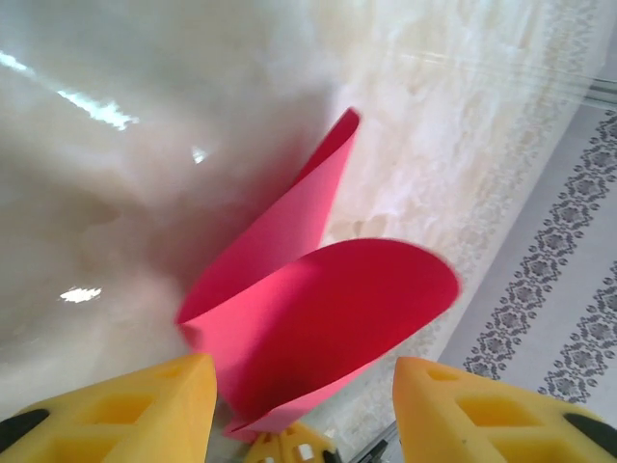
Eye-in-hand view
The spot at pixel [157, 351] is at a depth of 12.6 cm.
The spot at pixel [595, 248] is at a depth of 71.0 cm.
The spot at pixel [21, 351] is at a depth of 8.9 cm.
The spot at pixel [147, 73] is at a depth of 8.2 cm.
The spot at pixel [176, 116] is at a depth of 9.2 cm.
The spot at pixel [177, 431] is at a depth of 6.8 cm.
